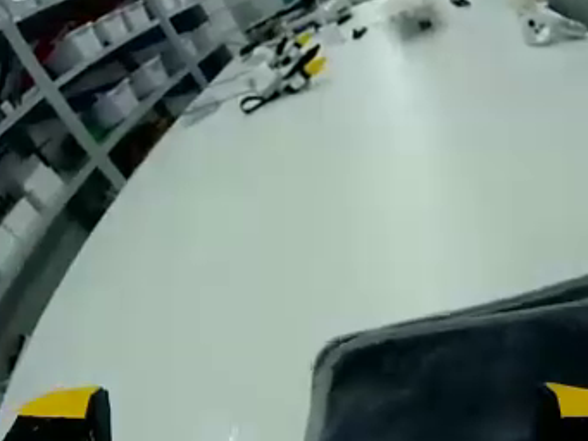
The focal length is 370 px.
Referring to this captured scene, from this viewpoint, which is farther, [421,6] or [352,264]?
[421,6]

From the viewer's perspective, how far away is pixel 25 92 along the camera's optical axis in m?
2.04

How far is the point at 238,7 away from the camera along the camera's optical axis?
15.744ft

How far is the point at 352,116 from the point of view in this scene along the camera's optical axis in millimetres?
588

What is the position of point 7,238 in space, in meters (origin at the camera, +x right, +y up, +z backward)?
(-1.639, -0.085, -1.614)

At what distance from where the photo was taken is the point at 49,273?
2.09 m

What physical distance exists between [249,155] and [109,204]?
2313 mm

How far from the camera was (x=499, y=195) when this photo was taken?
1.054 feet

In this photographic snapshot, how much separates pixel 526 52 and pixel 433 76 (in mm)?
183

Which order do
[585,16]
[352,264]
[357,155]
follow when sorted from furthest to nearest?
[585,16] → [357,155] → [352,264]

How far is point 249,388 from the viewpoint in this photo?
0.30m

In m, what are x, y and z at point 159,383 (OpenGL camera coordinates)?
(-0.150, -0.176, -0.354)

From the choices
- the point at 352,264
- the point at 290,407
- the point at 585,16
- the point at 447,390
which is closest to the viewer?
the point at 447,390

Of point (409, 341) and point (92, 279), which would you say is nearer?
point (409, 341)

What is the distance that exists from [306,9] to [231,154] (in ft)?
3.87

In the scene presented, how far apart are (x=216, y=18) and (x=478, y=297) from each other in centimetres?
488.6

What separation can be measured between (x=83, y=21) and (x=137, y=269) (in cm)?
333.2

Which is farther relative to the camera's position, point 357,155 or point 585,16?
point 585,16

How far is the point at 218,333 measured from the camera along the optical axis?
1.216ft

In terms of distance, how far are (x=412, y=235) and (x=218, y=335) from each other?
0.738 ft

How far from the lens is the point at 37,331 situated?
2.011 ft

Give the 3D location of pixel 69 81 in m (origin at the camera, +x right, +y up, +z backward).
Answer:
(-1.935, 1.193, -2.549)

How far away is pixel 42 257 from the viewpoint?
2071mm
